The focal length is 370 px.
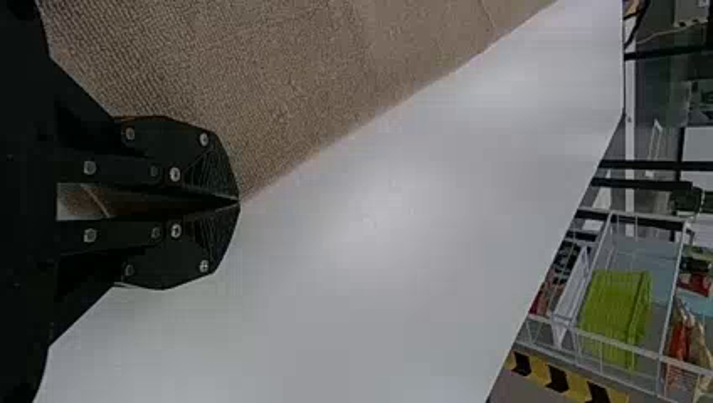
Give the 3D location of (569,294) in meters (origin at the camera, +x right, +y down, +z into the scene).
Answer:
(1.086, 0.497, 1.899)

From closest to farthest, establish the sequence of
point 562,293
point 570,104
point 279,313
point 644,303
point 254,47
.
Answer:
point 254,47 < point 279,313 < point 570,104 < point 644,303 < point 562,293

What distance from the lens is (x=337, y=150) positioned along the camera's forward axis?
0.866 feet

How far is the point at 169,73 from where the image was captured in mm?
180

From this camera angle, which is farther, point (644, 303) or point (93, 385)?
point (644, 303)

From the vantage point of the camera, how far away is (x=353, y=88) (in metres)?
0.26

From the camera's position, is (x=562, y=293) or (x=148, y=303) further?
(x=562, y=293)

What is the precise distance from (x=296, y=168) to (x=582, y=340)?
5.442ft

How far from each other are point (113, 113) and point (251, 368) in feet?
0.55

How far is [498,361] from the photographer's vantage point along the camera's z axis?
1.727 ft

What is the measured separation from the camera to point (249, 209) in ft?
0.72

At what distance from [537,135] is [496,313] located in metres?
0.27

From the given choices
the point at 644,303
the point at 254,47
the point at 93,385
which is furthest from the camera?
the point at 644,303

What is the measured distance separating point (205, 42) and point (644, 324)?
5.679 ft

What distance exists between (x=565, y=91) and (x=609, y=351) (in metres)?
1.28

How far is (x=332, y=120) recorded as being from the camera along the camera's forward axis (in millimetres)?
254

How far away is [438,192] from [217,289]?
23.3 cm

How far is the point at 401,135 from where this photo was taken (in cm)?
31.3

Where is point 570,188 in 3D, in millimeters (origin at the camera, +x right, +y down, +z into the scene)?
(398, -21, 692)

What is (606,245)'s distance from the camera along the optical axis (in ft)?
6.10

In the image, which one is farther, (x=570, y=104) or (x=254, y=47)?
(x=570, y=104)

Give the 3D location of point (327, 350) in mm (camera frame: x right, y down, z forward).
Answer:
(-27, 116, 281)

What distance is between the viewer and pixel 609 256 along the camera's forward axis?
5.885 ft
